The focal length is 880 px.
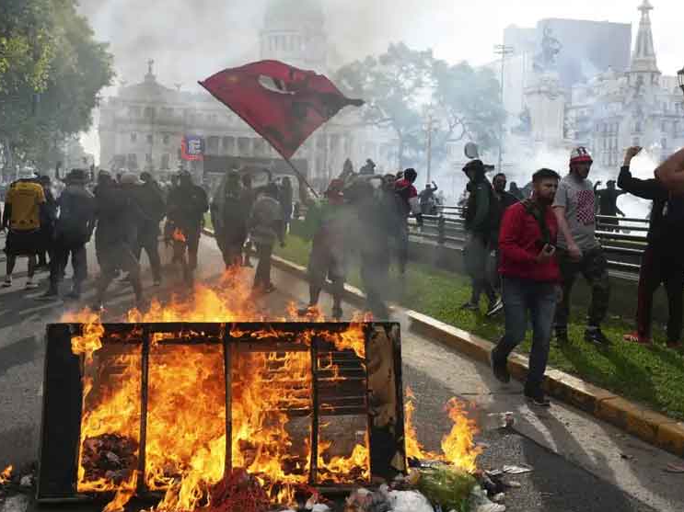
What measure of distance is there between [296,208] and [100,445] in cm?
2940

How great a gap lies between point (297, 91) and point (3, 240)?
14.4 meters

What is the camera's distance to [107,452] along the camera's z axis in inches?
163

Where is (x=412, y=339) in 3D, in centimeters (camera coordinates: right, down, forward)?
(73, 87, 916)

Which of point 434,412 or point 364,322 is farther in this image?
point 434,412

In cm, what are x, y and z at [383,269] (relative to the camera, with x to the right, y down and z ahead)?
(49, 16, 1043)

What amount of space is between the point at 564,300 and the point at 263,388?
4875 mm

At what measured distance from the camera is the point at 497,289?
39.4 ft

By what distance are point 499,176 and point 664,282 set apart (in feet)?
10.4

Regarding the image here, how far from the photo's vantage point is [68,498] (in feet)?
12.9

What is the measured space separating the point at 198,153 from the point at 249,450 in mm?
66372

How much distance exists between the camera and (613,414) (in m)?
5.94

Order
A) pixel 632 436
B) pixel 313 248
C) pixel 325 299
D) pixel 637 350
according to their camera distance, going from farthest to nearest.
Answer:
1. pixel 325 299
2. pixel 313 248
3. pixel 637 350
4. pixel 632 436

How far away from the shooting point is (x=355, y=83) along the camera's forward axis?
5543cm

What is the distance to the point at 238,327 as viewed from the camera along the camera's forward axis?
4.11 m

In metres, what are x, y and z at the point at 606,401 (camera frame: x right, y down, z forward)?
(1.78, 0.98, 6.04)

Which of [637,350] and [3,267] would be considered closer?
[637,350]

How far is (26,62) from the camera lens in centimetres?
3349

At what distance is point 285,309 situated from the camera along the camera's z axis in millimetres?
10645

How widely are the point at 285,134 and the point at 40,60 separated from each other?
71.2 feet

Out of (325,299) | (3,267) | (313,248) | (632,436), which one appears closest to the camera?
(632,436)

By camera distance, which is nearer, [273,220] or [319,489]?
[319,489]

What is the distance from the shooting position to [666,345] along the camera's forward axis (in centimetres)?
811
